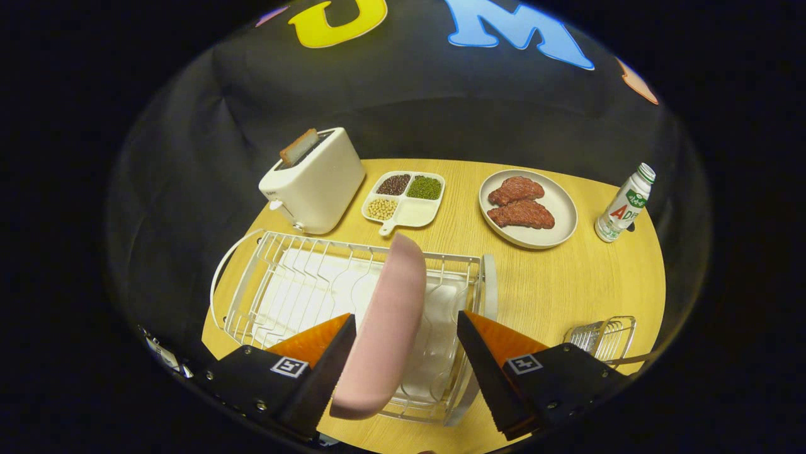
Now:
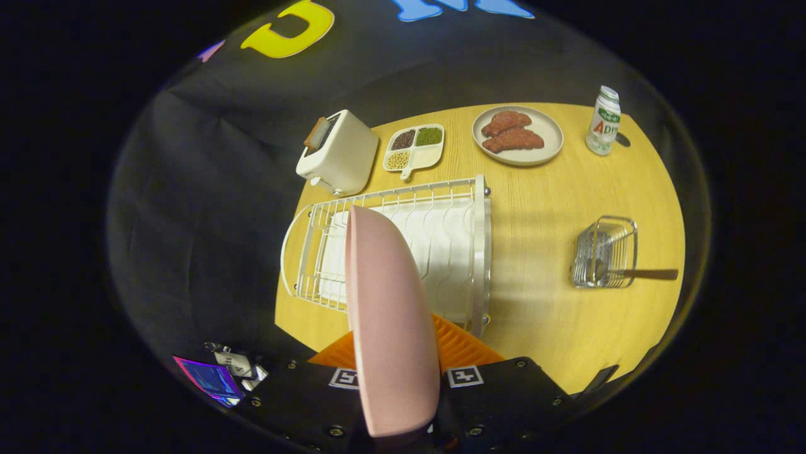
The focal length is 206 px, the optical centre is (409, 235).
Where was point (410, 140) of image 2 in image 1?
[402, 187]
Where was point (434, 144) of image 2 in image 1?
[429, 199]
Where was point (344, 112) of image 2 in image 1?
[338, 130]
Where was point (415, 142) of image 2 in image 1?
[407, 191]
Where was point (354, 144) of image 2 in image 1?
[334, 173]
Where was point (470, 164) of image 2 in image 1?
[467, 235]
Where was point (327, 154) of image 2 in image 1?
[300, 175]
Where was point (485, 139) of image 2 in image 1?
[491, 206]
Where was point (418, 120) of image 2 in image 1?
[418, 164]
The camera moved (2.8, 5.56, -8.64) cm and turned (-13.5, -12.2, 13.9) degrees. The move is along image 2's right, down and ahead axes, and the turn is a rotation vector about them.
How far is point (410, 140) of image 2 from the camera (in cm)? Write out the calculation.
Same point in image 1: (402, 187)
Lens distortion: too large to triangulate
Depth by eye ~ 47.3 cm
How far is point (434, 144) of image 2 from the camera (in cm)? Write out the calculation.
Same point in image 1: (429, 199)
Lens distortion: too large to triangulate
Depth by eye ~ 43.5 cm
